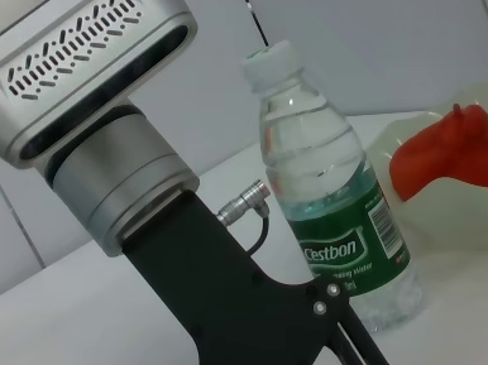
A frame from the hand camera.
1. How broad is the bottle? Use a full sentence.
A gripper closing on the bottle needs an opening of about 6.0cm.
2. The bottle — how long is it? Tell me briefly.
Tip to tip, the bottle measures about 18.0cm.
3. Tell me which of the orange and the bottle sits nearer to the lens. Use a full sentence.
Comparing the orange and the bottle, the smaller distance from the camera belongs to the bottle.
